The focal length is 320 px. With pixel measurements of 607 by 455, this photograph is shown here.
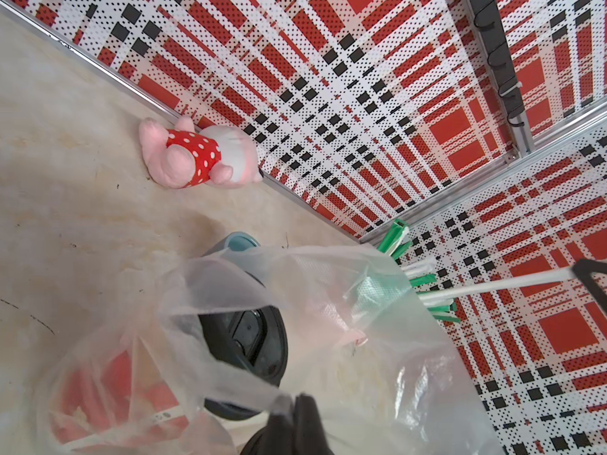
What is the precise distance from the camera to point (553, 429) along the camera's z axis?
0.609 metres

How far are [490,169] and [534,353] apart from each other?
40.0cm

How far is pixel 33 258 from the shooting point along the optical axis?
274 mm

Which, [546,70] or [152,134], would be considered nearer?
[152,134]

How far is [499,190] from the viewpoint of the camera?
0.809 meters

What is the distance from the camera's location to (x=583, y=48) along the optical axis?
0.606 m

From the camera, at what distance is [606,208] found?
2.195 ft

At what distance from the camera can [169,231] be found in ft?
1.340

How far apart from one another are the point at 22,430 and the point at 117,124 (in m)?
0.335

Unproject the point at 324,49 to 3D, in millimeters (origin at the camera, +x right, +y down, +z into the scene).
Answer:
(34, -276, 540)

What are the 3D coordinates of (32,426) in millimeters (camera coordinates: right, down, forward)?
(-201, 138, 226)

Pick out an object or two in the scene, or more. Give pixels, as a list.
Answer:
- clear bag [373, 372]

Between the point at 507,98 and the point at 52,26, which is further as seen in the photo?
the point at 507,98

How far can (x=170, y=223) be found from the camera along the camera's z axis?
41.4 centimetres

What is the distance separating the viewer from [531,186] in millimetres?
769

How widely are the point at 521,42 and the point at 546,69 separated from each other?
0.098 m

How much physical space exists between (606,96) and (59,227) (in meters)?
0.996

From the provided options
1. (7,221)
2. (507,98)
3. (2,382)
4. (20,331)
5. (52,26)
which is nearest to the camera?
(2,382)
